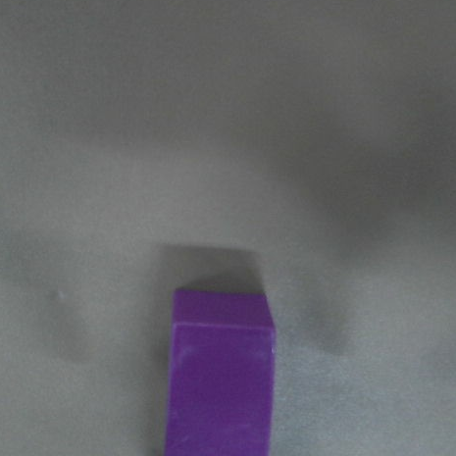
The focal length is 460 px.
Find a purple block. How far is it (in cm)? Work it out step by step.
Pixel: (224, 332)
Opposite edges: (170, 372), (273, 378)
Apparent size = sqrt((273 - 170)^2 + (378 - 372)^2) = 103 px
Physical size: about 3.0 cm
Distance from the camera = focal length * physical size / apparent size = 460 * 3.0 / 103 = 13.4 cm
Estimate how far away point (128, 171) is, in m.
0.135
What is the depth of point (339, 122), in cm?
13.1
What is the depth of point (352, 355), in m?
0.162
